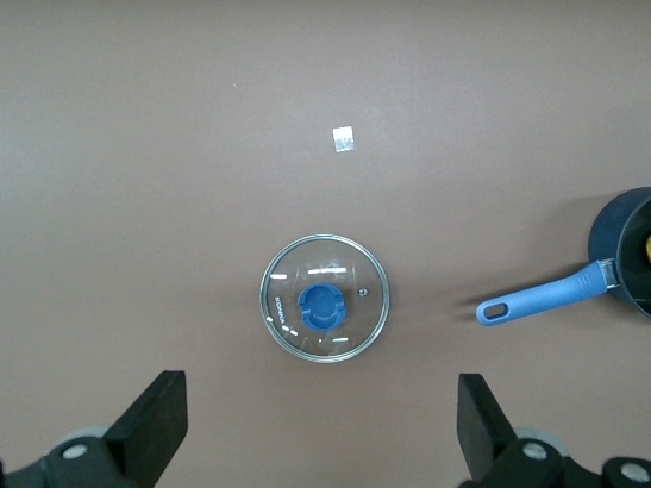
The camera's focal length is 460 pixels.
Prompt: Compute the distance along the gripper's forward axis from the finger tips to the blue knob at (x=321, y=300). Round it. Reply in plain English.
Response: 0.41 meters.

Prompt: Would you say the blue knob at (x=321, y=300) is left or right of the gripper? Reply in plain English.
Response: Easy: left.

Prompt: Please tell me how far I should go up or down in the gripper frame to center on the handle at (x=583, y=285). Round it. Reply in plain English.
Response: Move the gripper 0.06 meters down.

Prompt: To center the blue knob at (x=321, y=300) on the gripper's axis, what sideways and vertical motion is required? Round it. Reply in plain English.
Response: It's 0.03 meters left and 0.09 meters down.

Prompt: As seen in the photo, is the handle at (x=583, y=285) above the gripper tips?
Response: Yes.

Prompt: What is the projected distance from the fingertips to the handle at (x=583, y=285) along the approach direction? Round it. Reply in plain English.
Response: 0.35 meters forward.

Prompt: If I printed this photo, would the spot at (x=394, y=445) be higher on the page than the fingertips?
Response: No.

